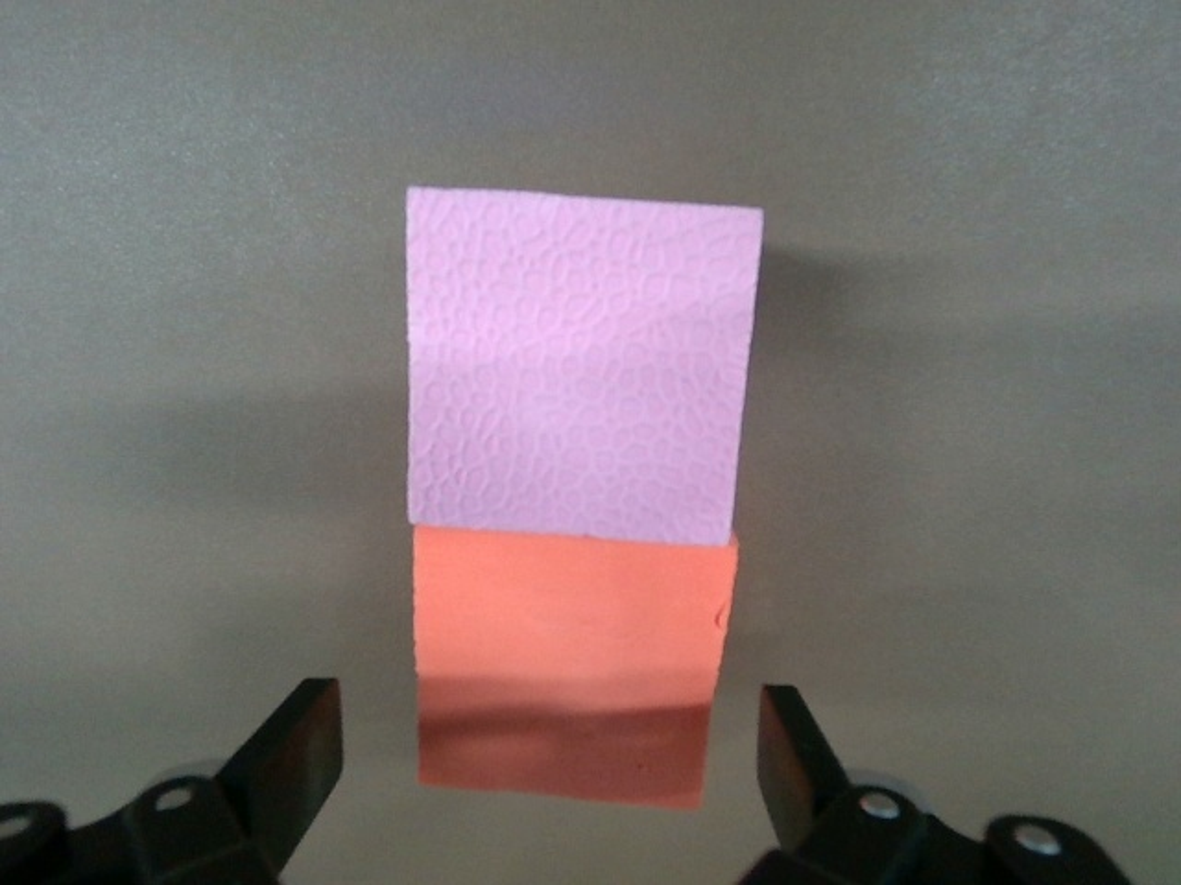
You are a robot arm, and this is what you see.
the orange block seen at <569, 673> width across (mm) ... 60
